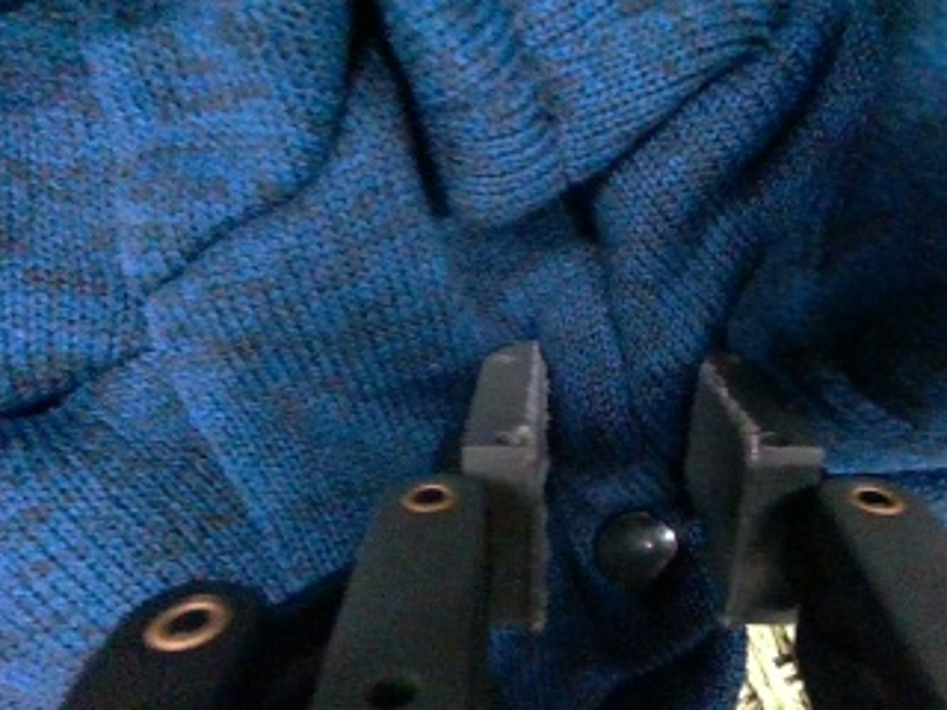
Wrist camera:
How wide is the dark button at (634, 542), for grasping purposes? Use millimetres.
13 mm.
Estimate how far the blue knit at (226, 297) lies from the dark button at (634, 542) in the physical scene. Use millimetres.
72 mm.
